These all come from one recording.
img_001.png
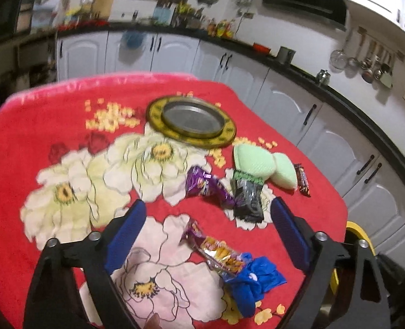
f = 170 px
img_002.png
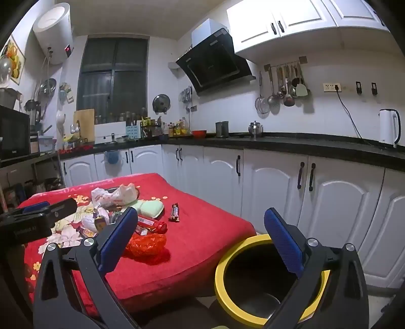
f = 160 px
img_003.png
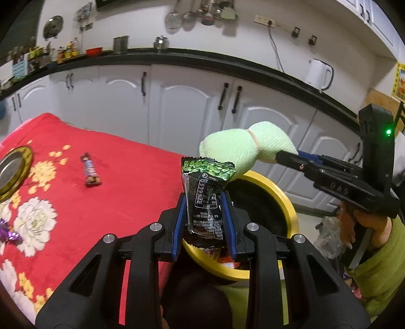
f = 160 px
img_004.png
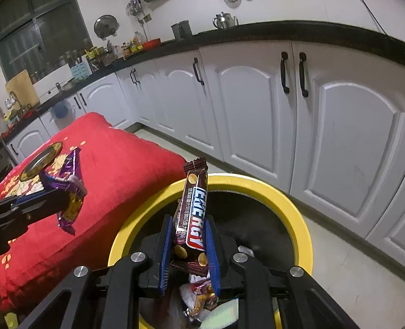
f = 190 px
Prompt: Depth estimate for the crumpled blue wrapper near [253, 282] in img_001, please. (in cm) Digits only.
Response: 13.2

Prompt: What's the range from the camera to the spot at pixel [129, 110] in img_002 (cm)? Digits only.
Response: 210.1

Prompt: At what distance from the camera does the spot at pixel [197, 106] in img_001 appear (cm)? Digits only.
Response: 40.0

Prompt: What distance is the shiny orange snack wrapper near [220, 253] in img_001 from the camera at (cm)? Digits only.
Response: 16.6

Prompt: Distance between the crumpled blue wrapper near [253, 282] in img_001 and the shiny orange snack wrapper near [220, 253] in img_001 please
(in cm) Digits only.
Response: 5.0

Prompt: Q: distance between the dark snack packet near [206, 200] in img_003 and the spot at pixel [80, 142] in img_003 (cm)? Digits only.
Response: 34.0

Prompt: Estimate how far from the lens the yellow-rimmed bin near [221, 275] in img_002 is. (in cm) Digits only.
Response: 26.4

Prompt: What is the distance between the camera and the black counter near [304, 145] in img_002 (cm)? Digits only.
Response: 57.0

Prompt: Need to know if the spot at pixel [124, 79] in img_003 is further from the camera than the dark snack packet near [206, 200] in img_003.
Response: yep

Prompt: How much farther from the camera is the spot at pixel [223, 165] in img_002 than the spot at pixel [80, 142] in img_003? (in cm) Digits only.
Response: 77.2

